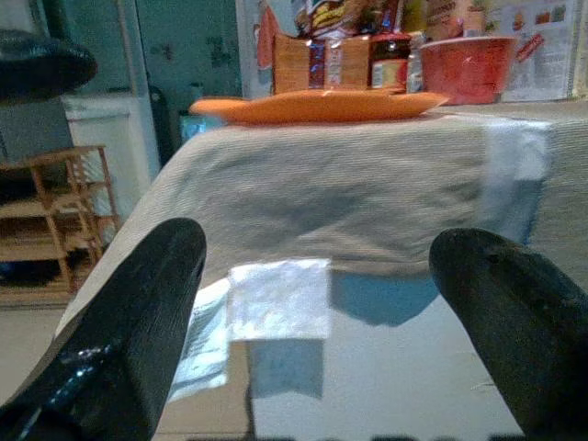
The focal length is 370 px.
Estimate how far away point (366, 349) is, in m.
0.30
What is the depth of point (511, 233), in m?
0.26
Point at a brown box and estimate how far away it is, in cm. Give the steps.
Location: (342, 60)
Opposite edges: (274, 64), (368, 64)
Apparent size = 368 - 274 = 94 px
True size: about 15.6 cm
Distance = focal length * true size / apparent size = 370 * 15.6 / 94 = 61.4 cm
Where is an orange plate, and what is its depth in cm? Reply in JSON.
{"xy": [305, 106], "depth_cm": 23.1}
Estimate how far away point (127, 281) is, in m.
0.07
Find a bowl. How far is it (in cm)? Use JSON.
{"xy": [466, 69], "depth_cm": 48.1}
